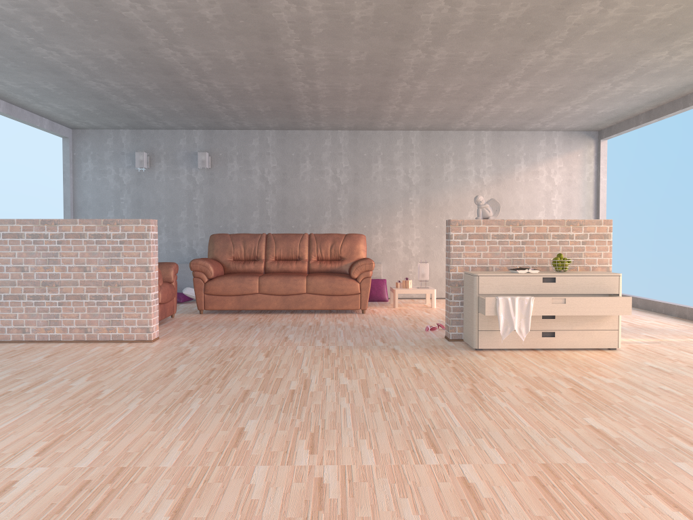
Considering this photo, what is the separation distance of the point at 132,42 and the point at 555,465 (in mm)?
4378

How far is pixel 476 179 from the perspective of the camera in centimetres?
882

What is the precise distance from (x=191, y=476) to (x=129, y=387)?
152cm

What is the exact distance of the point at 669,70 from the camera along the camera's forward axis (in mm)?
5650

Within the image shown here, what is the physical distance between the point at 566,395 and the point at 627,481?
123 centimetres

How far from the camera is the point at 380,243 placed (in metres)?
8.82

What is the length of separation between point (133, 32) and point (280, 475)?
373 centimetres

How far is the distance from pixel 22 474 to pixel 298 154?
6.92 m

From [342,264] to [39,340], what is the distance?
369 cm

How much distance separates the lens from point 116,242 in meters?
5.12

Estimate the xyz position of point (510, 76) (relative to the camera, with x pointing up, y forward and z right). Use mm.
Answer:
(1788, 5863, 1603)

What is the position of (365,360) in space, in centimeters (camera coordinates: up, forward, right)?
(-73, 439, 14)

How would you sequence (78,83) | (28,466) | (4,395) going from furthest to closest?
1. (78,83)
2. (4,395)
3. (28,466)

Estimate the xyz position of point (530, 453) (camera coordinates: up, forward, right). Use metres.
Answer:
(-0.80, 2.48, 0.76)

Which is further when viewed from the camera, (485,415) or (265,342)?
(265,342)

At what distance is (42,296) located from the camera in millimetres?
5118

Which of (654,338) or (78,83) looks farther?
(78,83)

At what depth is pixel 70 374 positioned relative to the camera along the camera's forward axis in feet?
12.9

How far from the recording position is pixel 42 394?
135 inches

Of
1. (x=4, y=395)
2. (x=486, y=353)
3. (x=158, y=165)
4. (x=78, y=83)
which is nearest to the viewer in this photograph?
(x=4, y=395)

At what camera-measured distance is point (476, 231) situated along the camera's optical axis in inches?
204

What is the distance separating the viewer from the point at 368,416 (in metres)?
3.01

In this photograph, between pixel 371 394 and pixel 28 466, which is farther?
pixel 371 394
